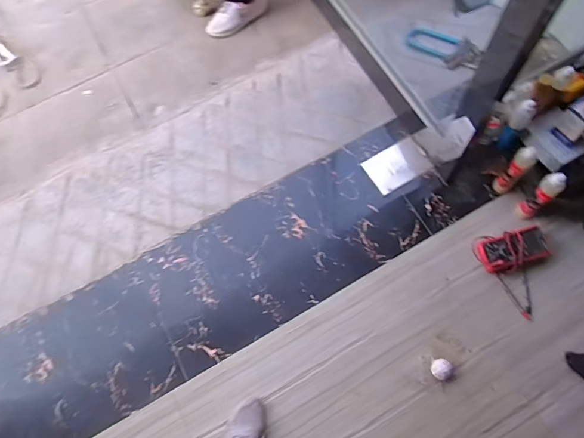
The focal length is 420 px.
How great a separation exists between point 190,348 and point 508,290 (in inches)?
36.51

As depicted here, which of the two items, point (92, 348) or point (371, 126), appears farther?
point (371, 126)

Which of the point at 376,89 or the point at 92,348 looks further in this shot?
the point at 376,89

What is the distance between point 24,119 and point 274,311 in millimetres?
1267

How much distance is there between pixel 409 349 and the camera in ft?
3.665

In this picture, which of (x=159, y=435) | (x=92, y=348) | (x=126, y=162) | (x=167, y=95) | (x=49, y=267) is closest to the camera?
(x=159, y=435)

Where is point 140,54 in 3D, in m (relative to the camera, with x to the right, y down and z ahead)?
(-0.611, -0.669, 1.753)

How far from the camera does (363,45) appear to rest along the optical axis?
136.9 centimetres

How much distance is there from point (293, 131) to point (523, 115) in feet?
2.416

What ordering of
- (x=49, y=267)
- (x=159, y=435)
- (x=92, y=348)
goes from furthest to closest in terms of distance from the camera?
(x=49, y=267) → (x=92, y=348) → (x=159, y=435)

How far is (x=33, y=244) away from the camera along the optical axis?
138.6 centimetres

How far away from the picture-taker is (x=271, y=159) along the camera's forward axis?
1421 mm

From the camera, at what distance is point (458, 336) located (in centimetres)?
112.7

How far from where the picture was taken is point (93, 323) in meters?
1.208

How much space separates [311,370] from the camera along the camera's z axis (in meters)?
1.085

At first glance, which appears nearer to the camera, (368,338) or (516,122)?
(368,338)

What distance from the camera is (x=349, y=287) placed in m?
1.185

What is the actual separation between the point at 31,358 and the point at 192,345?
1.436 feet

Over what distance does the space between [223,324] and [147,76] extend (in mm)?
1079

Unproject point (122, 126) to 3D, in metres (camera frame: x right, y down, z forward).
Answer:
(-0.636, -0.349, 1.636)

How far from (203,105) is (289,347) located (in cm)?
98.0

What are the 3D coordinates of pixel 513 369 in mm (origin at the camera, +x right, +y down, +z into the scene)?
(596, 405, 1075)

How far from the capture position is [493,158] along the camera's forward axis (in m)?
1.345
